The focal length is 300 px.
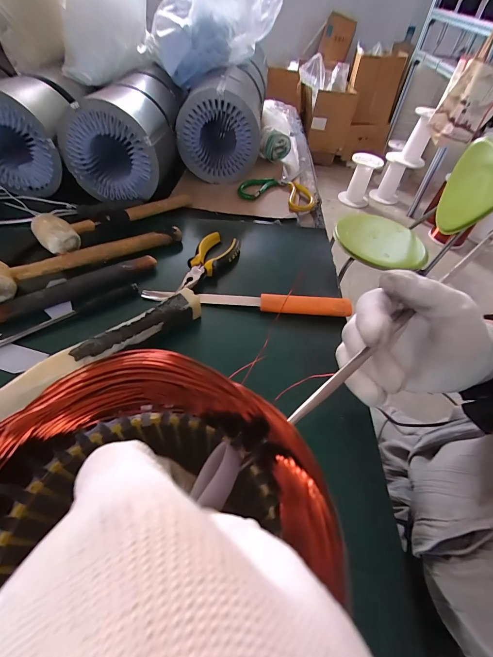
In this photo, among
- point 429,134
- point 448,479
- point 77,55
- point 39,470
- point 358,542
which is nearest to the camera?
point 39,470

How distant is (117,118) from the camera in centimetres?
44.6

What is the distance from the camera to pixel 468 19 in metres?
1.655

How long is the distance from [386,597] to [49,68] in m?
0.960

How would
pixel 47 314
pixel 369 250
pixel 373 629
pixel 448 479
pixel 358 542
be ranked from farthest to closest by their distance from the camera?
1. pixel 369 250
2. pixel 47 314
3. pixel 448 479
4. pixel 358 542
5. pixel 373 629

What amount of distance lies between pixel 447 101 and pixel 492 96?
0.206m

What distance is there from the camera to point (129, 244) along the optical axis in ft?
1.395

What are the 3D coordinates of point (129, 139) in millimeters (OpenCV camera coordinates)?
(-182, -293, 467)

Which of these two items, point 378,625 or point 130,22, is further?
point 130,22

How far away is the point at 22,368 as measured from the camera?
316 millimetres

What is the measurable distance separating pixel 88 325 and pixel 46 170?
0.339 metres

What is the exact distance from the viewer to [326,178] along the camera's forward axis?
2.586m

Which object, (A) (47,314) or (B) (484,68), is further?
(B) (484,68)

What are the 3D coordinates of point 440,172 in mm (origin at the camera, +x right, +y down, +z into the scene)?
(1279, -1030, 1975)

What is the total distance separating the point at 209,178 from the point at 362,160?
202.4 cm

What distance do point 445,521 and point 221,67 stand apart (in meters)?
0.834

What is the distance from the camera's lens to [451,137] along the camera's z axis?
5.731 feet

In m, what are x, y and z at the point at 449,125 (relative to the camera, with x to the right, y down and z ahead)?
(1.146, -1.146, 1.692)

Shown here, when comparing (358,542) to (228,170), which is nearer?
(358,542)

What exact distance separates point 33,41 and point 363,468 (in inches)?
36.30

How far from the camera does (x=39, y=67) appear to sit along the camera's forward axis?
1.999 ft

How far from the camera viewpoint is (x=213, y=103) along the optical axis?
52.9 centimetres

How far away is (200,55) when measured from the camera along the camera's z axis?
59.5 centimetres
